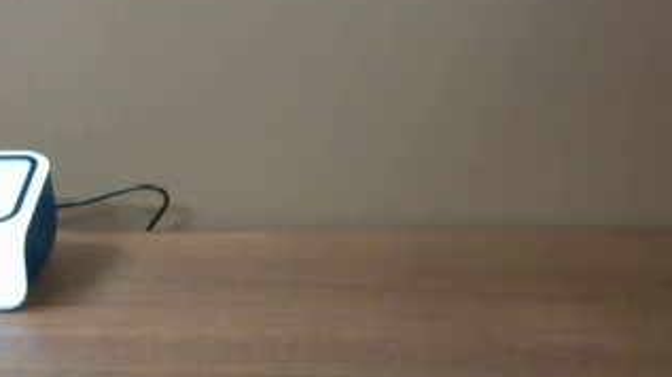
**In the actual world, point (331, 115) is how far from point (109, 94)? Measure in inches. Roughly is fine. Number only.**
8

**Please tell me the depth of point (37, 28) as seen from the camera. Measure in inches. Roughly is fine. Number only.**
22

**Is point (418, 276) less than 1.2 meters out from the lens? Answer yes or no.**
Yes.

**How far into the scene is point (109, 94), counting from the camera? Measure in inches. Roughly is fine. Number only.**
23

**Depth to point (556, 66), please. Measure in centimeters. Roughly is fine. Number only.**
61

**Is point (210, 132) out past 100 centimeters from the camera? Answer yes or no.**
No.

